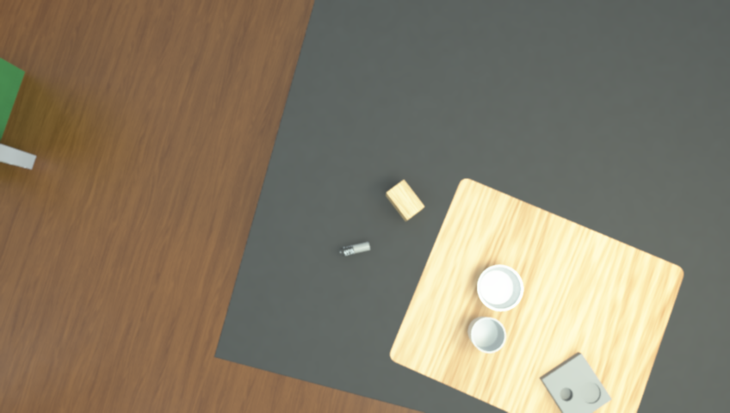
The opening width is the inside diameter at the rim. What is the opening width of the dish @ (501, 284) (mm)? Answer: 71 mm.
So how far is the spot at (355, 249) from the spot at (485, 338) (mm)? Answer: 267 mm.
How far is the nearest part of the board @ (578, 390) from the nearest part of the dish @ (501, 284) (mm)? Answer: 125 mm.
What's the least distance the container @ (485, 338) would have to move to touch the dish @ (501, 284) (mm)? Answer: 15 mm.
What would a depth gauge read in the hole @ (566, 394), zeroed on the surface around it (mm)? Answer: 11 mm.
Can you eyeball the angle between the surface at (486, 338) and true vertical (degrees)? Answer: 90 degrees.
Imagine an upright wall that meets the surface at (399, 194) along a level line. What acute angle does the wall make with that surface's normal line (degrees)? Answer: 0 degrees.
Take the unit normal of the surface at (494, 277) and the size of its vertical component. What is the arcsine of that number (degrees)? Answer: 90 degrees.
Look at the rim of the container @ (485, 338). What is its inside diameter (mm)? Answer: 53 mm.
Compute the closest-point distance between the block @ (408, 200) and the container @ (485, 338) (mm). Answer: 202 mm.
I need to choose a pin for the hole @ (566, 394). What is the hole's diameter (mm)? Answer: 22 mm.
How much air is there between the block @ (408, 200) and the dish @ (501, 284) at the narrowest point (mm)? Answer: 147 mm.
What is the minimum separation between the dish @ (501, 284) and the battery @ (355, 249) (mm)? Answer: 189 mm.
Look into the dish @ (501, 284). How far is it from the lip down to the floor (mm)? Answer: 23 mm.
